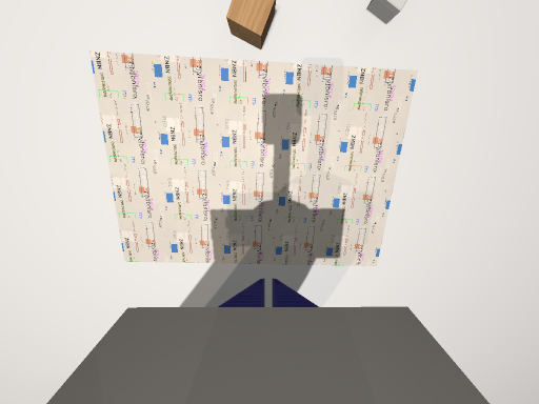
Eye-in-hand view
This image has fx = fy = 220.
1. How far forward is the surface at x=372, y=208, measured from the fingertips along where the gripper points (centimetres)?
10.0 cm
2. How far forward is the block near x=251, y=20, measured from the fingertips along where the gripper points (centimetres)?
6.4 cm
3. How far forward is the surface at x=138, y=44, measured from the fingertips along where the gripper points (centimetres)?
9.0 cm
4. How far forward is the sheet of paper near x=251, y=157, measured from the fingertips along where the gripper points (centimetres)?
9.5 cm
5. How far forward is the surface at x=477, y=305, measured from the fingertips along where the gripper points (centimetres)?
10.8 cm
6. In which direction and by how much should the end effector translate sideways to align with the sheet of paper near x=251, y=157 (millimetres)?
left: 18 mm
